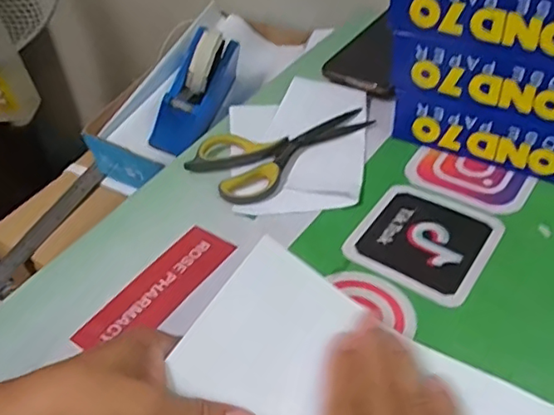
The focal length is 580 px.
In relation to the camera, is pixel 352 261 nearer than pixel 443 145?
Yes

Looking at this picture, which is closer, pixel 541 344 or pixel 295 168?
pixel 541 344

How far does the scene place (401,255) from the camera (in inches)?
16.60

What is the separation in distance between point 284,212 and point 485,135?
17.5 cm

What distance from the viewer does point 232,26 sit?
81.2 centimetres

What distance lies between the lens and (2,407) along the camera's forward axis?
26.3 cm

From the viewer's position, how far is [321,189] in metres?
0.471

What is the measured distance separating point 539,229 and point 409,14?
7.50 inches

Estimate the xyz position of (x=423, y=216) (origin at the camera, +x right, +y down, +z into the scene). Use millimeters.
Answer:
(113, 7, 444)

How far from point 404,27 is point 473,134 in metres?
0.104

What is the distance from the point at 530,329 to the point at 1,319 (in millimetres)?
362

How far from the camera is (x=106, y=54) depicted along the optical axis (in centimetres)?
120.9

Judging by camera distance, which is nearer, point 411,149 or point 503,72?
point 503,72

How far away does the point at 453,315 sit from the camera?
1.253 feet

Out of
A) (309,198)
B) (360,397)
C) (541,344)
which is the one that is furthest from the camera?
(309,198)

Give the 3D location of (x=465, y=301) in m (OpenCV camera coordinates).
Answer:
(0.128, 0.064, 0.390)

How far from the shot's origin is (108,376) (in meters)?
0.273

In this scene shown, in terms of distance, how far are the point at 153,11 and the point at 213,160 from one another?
809 mm

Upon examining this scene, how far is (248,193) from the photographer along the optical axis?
1.562 ft

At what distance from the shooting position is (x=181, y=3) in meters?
1.219

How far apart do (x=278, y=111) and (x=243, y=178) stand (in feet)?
0.320

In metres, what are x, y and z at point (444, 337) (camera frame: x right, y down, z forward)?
(0.109, 0.084, 0.371)

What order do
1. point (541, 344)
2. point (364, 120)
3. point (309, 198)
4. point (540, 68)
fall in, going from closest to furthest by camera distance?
point (541, 344) < point (540, 68) < point (309, 198) < point (364, 120)
